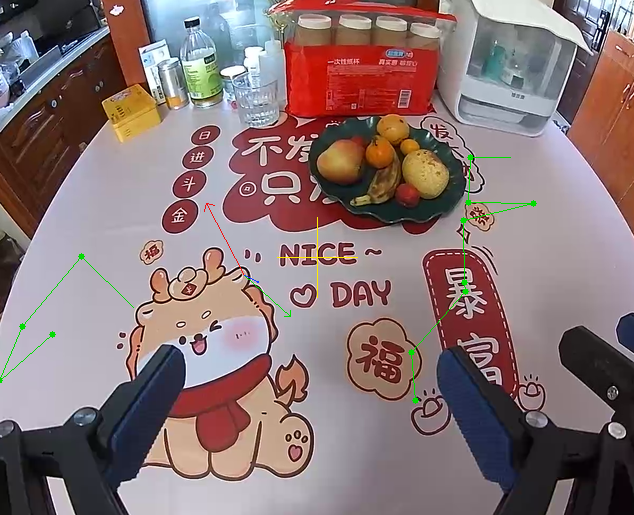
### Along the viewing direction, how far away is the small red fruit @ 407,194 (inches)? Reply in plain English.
Around 16.4 inches.

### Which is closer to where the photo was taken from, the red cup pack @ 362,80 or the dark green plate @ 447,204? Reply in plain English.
The dark green plate sits closer.

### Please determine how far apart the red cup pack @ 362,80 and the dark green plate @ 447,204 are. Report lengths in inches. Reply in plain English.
About 10.7 inches apart.

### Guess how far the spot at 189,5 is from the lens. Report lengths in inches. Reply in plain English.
About 20.0 inches from the camera.

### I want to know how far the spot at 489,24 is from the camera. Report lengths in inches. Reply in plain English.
About 15.9 inches.

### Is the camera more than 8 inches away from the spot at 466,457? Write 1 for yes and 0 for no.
1

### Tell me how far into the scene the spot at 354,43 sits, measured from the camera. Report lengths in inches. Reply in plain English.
Depth: 18.1 inches.

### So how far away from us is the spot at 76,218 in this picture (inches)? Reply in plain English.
It's roughly 17.3 inches from the lens.

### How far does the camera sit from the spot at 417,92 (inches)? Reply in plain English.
21.5 inches.

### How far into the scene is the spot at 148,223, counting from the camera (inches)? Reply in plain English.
Roughly 16.9 inches.

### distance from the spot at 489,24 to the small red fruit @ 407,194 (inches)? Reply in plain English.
About 14.7 inches apart.

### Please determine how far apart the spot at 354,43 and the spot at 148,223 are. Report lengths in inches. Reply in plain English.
~17.2 inches

